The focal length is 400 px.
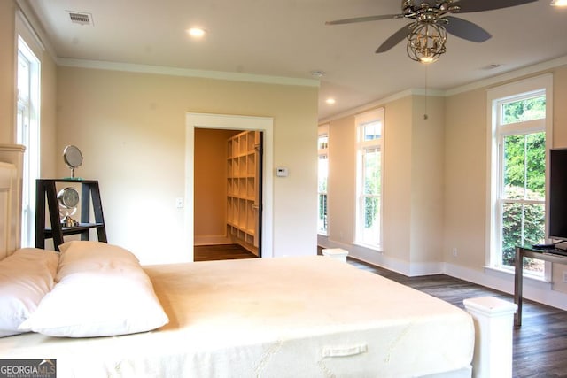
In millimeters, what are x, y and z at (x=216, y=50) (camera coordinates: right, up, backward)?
(-679, 1403, -4035)

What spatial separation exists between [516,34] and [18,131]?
14.5 ft

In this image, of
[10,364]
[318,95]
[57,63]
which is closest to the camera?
[10,364]

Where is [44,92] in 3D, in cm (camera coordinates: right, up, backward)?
(-229, 93, -382)

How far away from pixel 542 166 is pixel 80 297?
15.9 feet

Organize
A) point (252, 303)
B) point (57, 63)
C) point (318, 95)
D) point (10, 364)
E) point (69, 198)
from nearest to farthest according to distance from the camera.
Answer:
point (10, 364) → point (252, 303) → point (69, 198) → point (57, 63) → point (318, 95)

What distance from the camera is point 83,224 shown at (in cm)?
334

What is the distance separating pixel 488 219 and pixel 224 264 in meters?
3.87

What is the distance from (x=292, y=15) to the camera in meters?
3.17

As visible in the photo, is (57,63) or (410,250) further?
(410,250)

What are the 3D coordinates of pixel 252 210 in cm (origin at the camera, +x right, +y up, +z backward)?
(-56, -38, -703)

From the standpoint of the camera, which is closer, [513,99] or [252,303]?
[252,303]

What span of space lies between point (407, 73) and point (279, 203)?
2254mm

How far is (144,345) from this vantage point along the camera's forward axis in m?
1.36

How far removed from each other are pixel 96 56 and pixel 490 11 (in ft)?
12.4

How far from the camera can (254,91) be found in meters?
4.98

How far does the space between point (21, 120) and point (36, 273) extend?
2342 mm

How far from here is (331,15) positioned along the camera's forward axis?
3176mm

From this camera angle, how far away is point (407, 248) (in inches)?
228

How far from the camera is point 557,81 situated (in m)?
4.28

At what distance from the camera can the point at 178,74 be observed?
4684mm

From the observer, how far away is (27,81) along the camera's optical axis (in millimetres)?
3547

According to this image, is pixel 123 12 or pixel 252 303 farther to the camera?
pixel 123 12
